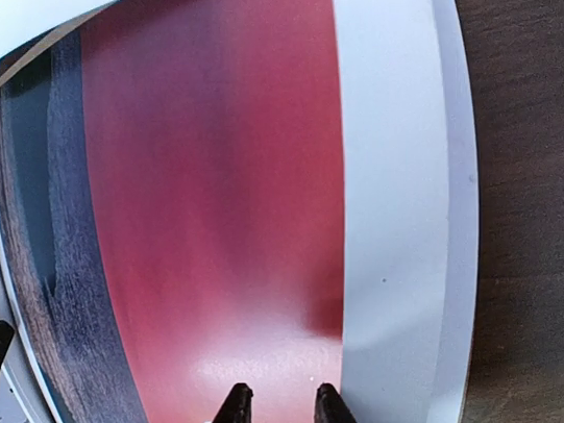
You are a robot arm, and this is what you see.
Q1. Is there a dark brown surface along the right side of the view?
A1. Yes, there is.

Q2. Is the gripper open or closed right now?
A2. It looks open.

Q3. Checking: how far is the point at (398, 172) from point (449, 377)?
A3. 6.2 cm

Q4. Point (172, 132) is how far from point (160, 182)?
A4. 1.9 cm

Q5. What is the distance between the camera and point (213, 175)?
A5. 11.1 cm

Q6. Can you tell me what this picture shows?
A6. It is a close view of a smooth reddish-pink surface with a white border, beside a dark wood-like surface on the right and a dark bluish strip on the left, with two dark tips at the bottom edge.

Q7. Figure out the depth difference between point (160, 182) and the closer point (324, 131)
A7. 2.7 cm

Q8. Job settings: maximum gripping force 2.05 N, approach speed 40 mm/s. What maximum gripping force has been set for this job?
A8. The maximum gripping force is set to 2.05 N.

